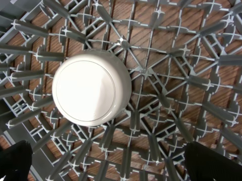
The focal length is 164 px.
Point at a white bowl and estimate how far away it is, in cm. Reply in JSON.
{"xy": [91, 90], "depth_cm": 21.6}
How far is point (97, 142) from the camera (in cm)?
32.0
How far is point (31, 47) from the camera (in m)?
0.319
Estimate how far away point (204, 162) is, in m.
0.077
